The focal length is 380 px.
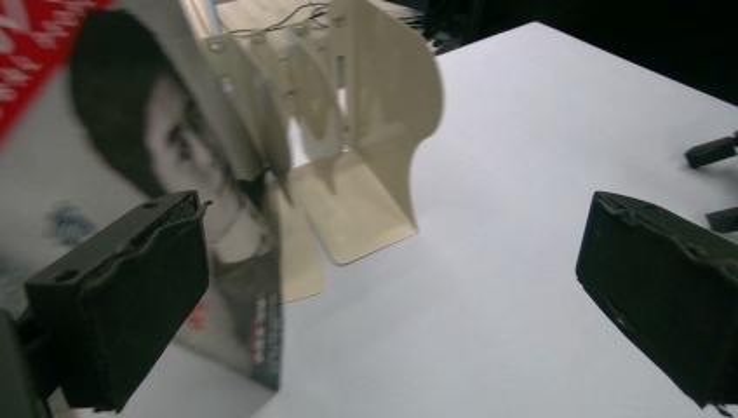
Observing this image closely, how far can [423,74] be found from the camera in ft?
0.860

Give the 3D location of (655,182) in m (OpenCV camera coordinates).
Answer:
(0.310, -0.030, 0.406)

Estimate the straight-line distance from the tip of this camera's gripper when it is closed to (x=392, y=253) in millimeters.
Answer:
231

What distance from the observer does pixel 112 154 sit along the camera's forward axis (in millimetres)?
169

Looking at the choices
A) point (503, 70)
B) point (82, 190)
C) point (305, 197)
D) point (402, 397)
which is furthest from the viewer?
point (503, 70)

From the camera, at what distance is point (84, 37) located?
0.548 feet

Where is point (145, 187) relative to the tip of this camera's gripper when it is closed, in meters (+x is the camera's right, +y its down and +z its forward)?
(-0.120, -0.018, 0.071)

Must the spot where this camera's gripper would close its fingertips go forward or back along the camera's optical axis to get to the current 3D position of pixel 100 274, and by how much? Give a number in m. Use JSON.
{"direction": "back", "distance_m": 0.055}

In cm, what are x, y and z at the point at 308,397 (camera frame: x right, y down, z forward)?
(-4.2, 13.1, 26.2)

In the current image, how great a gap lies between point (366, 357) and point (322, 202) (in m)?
0.159

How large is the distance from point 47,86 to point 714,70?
4.389 ft

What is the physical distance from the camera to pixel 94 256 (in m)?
0.061

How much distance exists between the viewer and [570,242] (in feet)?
1.149

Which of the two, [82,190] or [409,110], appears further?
[409,110]

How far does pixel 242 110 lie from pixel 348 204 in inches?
5.17

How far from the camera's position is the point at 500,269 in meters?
0.331

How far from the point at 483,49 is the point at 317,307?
498 mm

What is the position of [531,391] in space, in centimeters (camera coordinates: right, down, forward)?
(11.5, 12.8, 26.5)

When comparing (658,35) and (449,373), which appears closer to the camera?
(449,373)

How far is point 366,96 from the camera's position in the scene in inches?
14.05

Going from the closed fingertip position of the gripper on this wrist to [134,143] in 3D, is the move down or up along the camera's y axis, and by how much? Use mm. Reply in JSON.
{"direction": "up", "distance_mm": 40}

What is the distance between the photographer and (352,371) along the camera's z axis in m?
0.274

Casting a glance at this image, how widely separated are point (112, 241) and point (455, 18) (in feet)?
7.113

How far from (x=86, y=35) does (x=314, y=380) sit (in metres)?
0.241

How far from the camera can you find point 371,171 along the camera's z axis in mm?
411

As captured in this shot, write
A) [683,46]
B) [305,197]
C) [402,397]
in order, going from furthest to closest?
[683,46], [305,197], [402,397]

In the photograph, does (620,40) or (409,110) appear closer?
(409,110)
